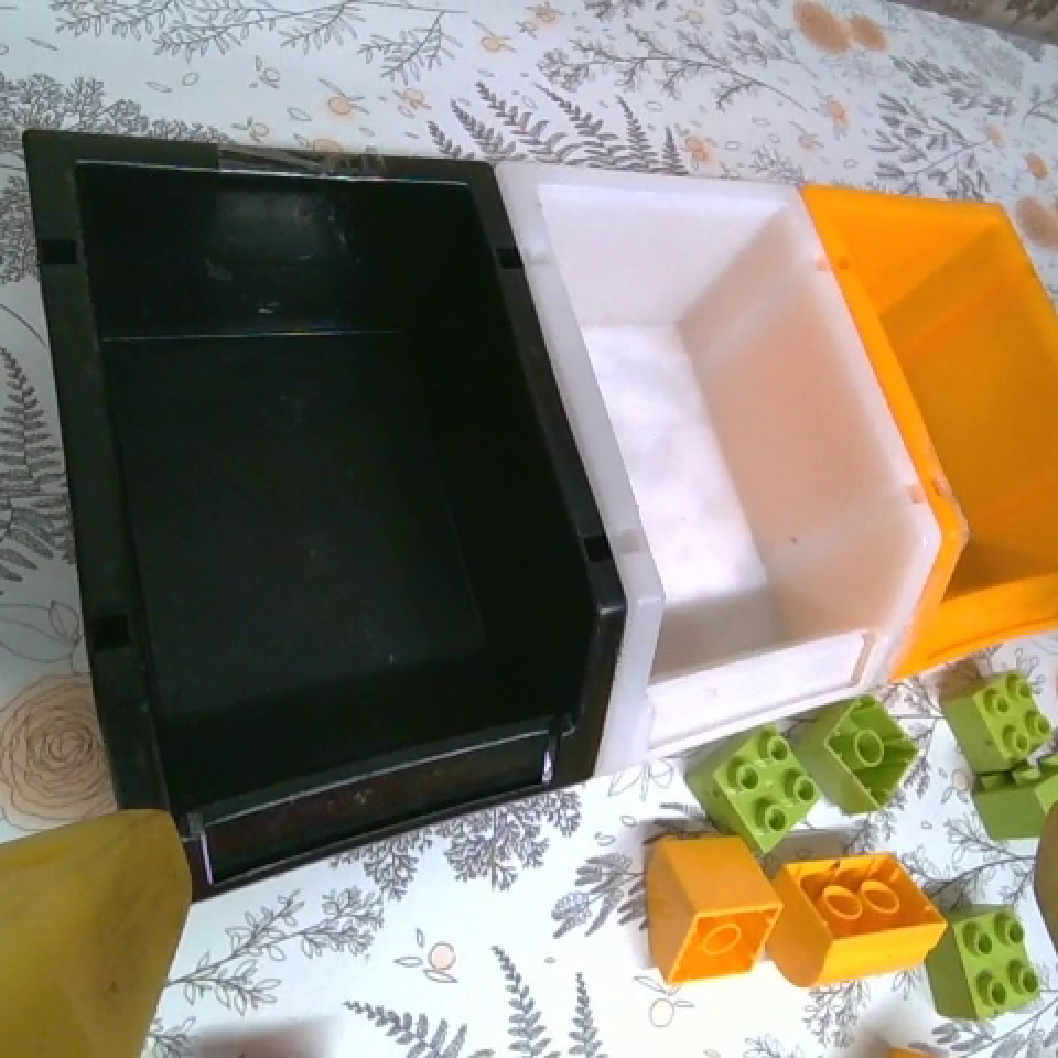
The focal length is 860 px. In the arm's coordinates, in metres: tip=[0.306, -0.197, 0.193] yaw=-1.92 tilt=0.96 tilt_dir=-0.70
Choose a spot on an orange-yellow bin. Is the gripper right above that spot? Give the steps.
Orange-yellow bin: pixel (984, 441)
Going straight down, the gripper lands at: (336, 895)
Offset right in the picture ≈ 0.259 m
Offset up in the picture ≈ 0.187 m
Picture right, in the arm's axes = (cos(yaw), sin(yaw)) = (cos(-1.92), sin(-1.92)) = (-0.342, -0.940)
Picture up, in the arm's axes = (-sin(yaw), cos(yaw)) = (0.940, -0.342)
Move = offset right · picture right + offset up · picture up = 0.259 · (-0.342, -0.940) + 0.187 · (0.940, -0.342) = (0.087, -0.307) m
Goal = tip + move = (0.306, -0.197) + (0.087, -0.307) = (0.393, -0.504) m
Distance to move = √(0.087² + (-0.307)²) = 0.319 m
Lined up (within 0.02 m)? 0.319 ≥ 0.02, so no
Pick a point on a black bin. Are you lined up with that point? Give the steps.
Black bin: pixel (303, 463)
Going straight down, the gripper lands at: (336, 895)
Offset right in the picture ≈ -0.026 m
Offset up in the picture ≈ 0.128 m
Picture right, in the arm's axes = (cos(yaw), sin(yaw)) = (cos(-1.92), sin(-1.92)) = (-0.342, -0.940)
Picture up, in the arm's axes = (-sin(yaw), cos(yaw)) = (0.940, -0.342)
Move = offset right · picture right + offset up · picture up = -0.026 · (-0.342, -0.940) + 0.128 · (0.940, -0.342) = (0.129, -0.019) m
Goal = tip + move = (0.306, -0.197) + (0.129, -0.019) = (0.435, -0.216) m
Distance to move = √(0.129² + (-0.019)²) = 0.130 m
Lined up (within 0.02 m)? 0.130 ≥ 0.02, so no
